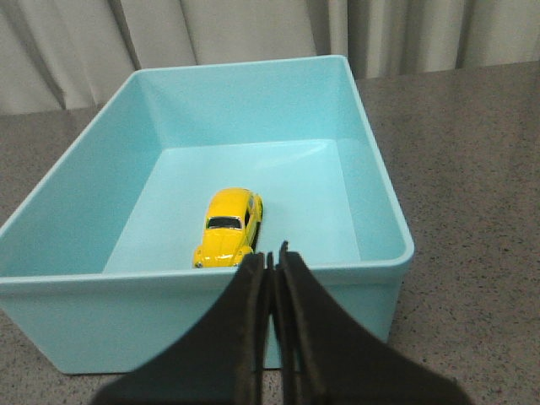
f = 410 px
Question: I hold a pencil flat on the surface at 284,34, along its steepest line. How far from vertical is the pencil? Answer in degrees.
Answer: Approx. 5 degrees

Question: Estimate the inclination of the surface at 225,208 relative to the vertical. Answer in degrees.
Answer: Approx. 85 degrees

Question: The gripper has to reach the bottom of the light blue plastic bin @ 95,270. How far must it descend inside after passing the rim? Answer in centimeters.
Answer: Approx. 10.1 centimeters

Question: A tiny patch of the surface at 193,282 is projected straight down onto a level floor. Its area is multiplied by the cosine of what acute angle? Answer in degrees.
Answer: Approx. 83 degrees

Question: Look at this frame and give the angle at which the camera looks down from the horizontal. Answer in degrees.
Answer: Approx. 37 degrees

